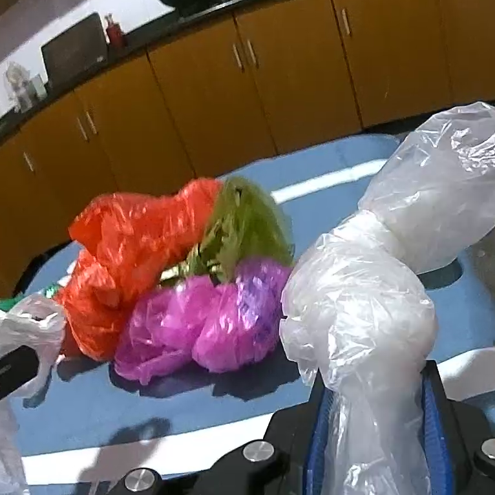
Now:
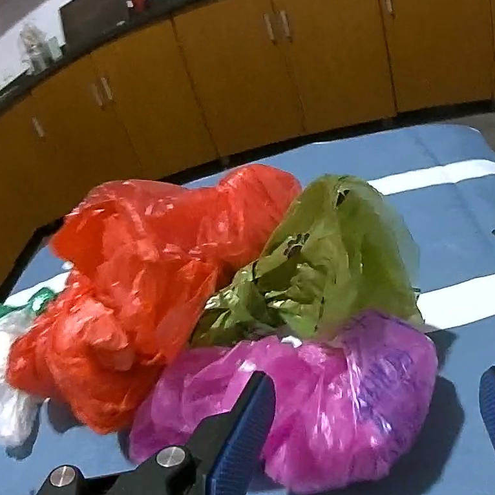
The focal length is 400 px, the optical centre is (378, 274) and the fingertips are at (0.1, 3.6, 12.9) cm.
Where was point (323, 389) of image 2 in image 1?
[223, 301]
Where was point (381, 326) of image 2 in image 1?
[259, 262]
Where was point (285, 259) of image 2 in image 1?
[214, 236]
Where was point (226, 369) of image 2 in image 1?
[171, 296]
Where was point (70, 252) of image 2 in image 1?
[80, 237]
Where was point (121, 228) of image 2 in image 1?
[113, 219]
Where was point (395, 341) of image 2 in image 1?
[265, 269]
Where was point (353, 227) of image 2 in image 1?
[244, 209]
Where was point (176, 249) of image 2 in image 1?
[149, 239]
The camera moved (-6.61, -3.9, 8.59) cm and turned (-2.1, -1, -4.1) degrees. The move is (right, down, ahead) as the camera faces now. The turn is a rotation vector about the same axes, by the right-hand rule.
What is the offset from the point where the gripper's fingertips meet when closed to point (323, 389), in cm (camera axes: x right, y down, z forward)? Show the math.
Match in image 1: (223, 301)
Lens distortion: small
Without the rotation = (223, 301) rotated by (2.1, 1, 4.1) degrees = (230, 275)
Disparity in y = 275 − 389 = -114 px
Pixels from centre = 275 − 274 = 1 px
Depth = (focal length × move down − pixels from centre × move ahead) / disparity = (400 × (-3.9) − 1 × 8.59) / (-114) = (-1560 − 8.59) / (-114) = -1568.59 / (-114) = 13.8 cm
Right of the camera ≈ -2.0 cm
Down from the camera ≈ 4.1 cm
Offset = (right, down, depth) − fingertips = (-2.0, 4.1, 13.8) − (0.1, 3.6, 12.9) = (-2.1, 0.5, 0.9) cm
If I closed now, would that point be between the fingertips? maybe
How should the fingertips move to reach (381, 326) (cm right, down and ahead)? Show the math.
Match in image 1: (259, 262)
Lens distortion: small
Without the rotation = (259, 262) rotated by (2.1, 1, 4.1) degrees = (268, 239)
Disparity in x = 268 − 381 = -113 px
Pixels from centre = 268 − 378 = -110 px
Depth = (focal length × move right − pixels from centre × move ahead) / disparity = (400 × (-6.61) − (-110) × 8.59) / (-113) = (-2644 − (-944.9)) / (-113) = -1699.1 / (-113) = 15.0 cm
Right of the camera = (x − centre x) × depth / focal length = (381 − 378) × 15.0 / 400 = 0.1 cm
Down from the camera = (y − centre y) × depth / focal length = (326 − 274) × 15.0 / 400 = 1.9 cm
Offset = (right, down, depth) − fingertips = (0.1, 1.9, 15.0) − (0.1, 3.6, 12.9) = (0.0, -1.7, 2.1) cm
If I closed now, would that point be between the fingertips? no
